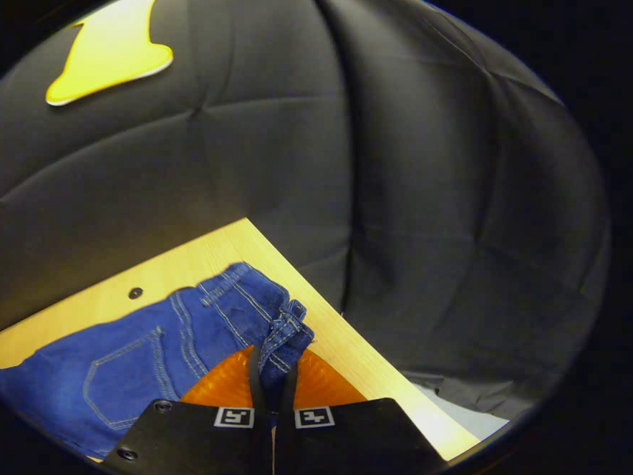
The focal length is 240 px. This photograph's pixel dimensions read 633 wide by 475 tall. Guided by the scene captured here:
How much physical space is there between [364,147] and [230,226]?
0.32 metres

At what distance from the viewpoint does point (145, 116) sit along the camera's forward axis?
0.19 metres

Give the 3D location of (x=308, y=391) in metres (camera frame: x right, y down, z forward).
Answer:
(0.001, 0.077, 0.081)

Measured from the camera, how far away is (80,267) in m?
0.21

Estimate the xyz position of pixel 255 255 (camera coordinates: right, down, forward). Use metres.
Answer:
(-0.088, 0.030, 0.325)

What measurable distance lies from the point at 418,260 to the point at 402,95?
383 millimetres

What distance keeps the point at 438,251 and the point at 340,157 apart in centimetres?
30.0

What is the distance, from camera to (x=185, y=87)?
198mm

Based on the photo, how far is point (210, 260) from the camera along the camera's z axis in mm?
313

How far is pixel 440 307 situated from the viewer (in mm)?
472

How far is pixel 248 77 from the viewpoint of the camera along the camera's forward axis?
0.24 meters

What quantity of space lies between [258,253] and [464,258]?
0.40m

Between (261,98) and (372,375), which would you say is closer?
(372,375)

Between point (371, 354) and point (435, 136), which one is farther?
point (435, 136)

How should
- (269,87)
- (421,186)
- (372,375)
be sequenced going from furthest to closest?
(421,186), (269,87), (372,375)

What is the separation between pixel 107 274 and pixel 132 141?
250 millimetres

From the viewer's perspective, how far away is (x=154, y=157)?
0.23 meters

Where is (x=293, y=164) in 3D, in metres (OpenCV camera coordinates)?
(-0.037, -0.147, 0.389)

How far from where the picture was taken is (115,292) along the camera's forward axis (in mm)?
246

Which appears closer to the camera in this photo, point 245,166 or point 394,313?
point 245,166

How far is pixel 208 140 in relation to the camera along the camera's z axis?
0.27 meters

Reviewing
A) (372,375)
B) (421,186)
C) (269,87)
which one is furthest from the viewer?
(421,186)

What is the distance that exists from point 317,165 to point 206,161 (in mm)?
215
